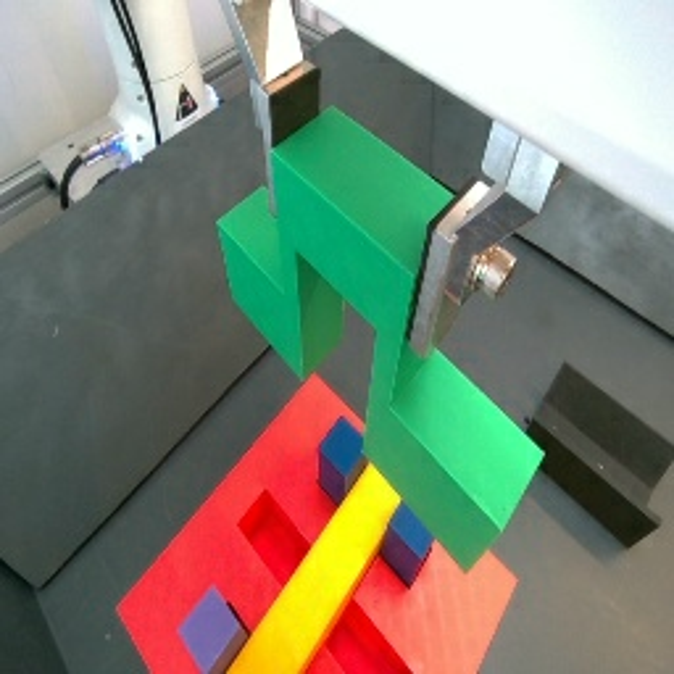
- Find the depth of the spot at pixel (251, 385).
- That's 19.1 inches.
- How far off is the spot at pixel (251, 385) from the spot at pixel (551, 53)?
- They're about 17.7 inches apart.
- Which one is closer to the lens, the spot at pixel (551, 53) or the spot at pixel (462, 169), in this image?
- That's the spot at pixel (551, 53).
